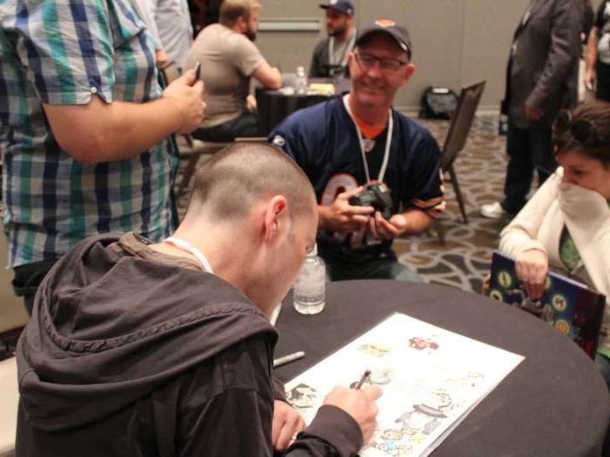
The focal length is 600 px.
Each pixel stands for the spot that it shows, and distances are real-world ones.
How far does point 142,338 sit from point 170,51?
14.2 feet

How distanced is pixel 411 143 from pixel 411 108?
597cm

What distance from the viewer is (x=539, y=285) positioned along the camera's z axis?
1697 mm

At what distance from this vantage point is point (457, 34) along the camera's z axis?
302 inches

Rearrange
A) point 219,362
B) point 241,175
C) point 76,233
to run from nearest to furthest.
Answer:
point 219,362
point 241,175
point 76,233

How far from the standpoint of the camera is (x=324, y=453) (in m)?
0.90

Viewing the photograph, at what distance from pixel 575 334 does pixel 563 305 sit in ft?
0.27

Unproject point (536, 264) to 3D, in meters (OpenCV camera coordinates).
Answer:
(0.66, 0.10, 1.72)

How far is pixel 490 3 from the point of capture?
7572 mm

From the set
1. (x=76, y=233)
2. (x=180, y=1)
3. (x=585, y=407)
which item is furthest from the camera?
(x=180, y=1)

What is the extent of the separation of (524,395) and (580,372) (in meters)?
0.17

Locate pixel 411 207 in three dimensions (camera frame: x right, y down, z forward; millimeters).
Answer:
(385, -78, 2176)

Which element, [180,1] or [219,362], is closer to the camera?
[219,362]

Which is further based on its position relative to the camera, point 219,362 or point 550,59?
point 550,59

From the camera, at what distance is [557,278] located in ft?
5.37

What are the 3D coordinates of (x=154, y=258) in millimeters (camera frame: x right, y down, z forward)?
(-207, 42, 840)

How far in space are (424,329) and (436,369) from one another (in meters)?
0.18

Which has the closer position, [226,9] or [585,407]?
[585,407]

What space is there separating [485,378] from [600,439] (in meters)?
0.23

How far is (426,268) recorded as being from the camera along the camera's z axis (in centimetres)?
345

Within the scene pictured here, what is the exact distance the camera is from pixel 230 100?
14.1 feet

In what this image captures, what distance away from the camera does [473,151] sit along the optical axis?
6.12 meters

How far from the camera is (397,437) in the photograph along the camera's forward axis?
105 centimetres
